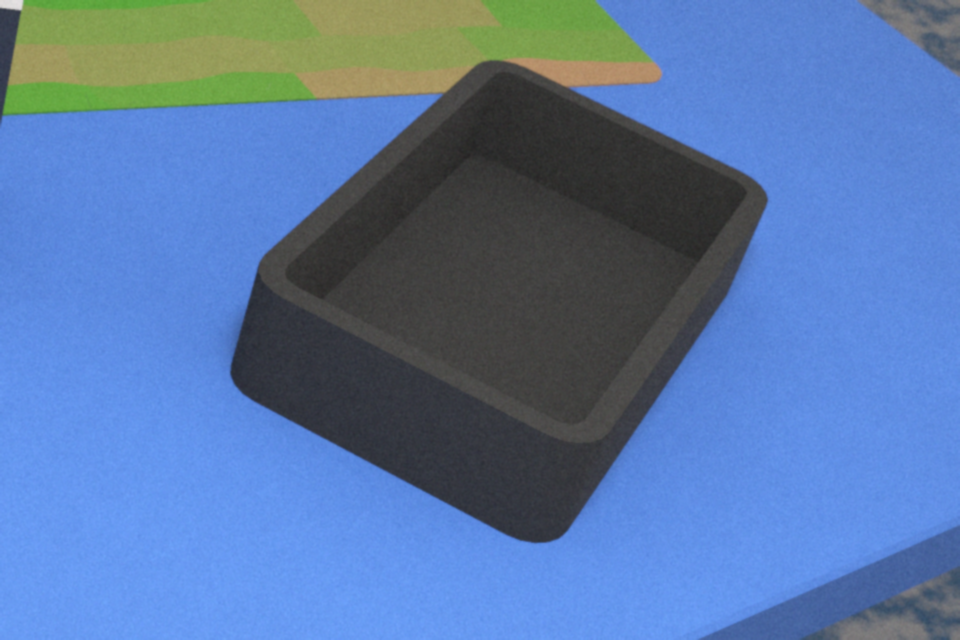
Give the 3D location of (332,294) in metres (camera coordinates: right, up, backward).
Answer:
(-0.046, 0.008, -0.657)

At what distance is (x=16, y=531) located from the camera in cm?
54.2

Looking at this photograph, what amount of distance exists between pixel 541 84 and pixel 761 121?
0.141 m

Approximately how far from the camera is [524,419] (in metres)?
0.575

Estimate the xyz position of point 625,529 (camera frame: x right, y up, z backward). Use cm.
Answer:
(4.2, -6.1, -61.2)

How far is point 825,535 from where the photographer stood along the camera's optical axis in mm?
637

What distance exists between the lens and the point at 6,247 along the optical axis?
2.081 ft

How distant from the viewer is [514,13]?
2.778 feet

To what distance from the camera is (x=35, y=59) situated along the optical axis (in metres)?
0.719

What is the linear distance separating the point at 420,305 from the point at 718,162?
0.408ft

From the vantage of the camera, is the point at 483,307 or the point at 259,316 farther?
the point at 483,307

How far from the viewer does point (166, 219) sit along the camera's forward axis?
0.669 metres

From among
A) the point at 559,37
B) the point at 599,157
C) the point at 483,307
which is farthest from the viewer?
the point at 559,37

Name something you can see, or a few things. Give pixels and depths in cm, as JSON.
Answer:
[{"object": "tray", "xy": [502, 289], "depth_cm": 68.6}]

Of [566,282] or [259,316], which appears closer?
[259,316]

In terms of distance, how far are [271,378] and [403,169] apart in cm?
10.0

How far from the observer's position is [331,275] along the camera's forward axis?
2.132ft

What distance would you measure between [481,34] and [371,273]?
18.5 cm
